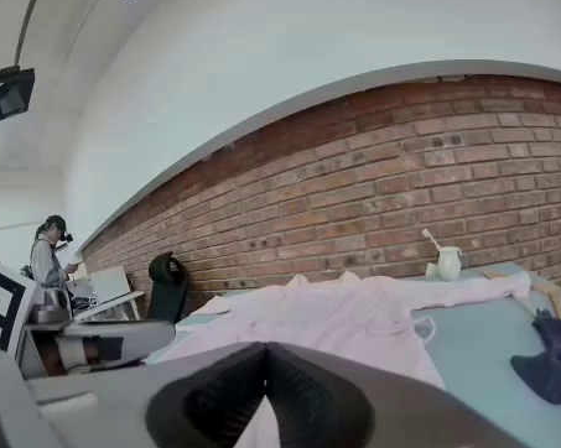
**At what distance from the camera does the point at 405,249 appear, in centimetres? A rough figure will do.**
approximately 59 centimetres

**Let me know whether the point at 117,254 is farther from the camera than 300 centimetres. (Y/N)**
N

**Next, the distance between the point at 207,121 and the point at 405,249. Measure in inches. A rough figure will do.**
approximately 35 inches

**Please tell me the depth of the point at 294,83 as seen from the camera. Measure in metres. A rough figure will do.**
approximately 0.56 metres

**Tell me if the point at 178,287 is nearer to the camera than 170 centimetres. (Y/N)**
Y

